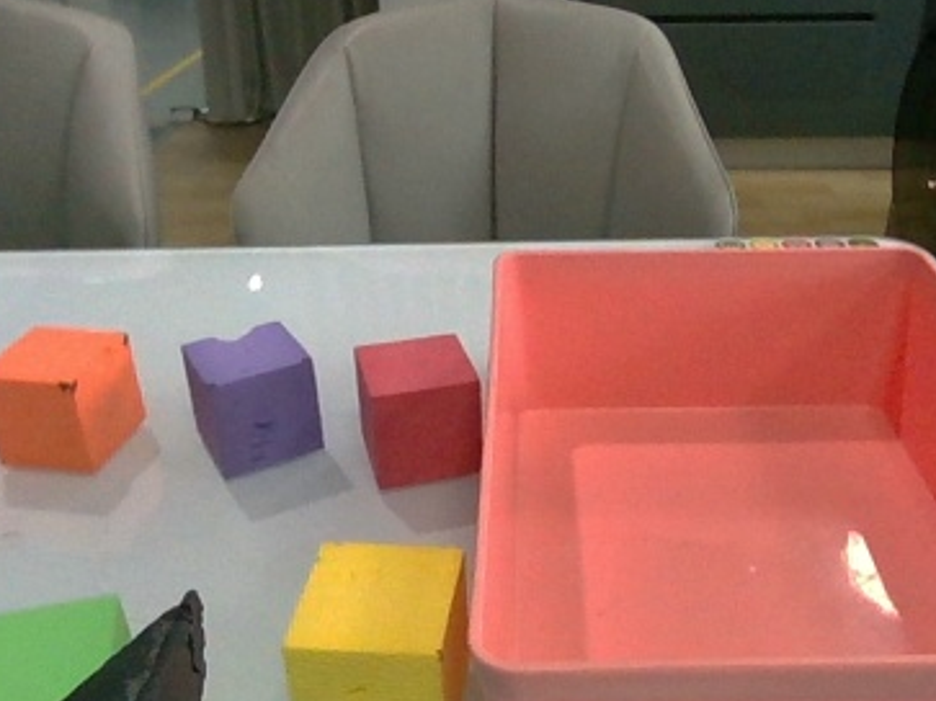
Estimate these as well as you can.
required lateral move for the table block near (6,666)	Left
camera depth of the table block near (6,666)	36.7 cm
